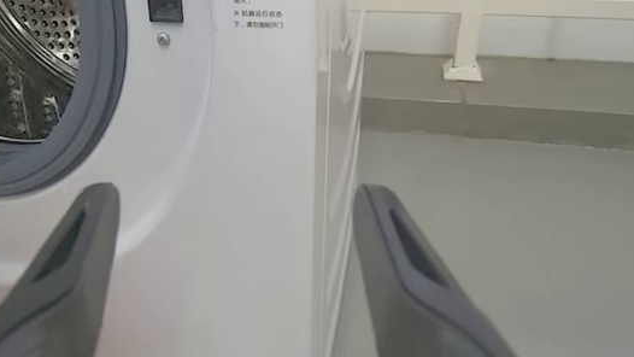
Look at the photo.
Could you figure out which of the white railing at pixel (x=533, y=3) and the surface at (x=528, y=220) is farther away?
The white railing at pixel (x=533, y=3).

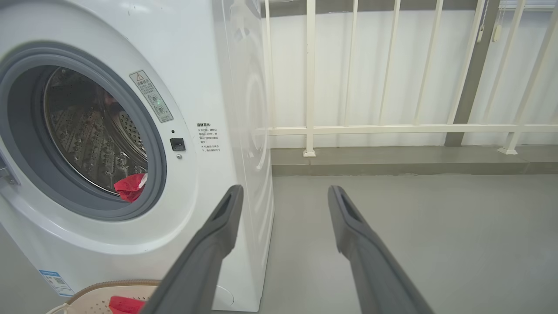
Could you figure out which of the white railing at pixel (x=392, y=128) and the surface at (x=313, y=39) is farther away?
The white railing at pixel (x=392, y=128).

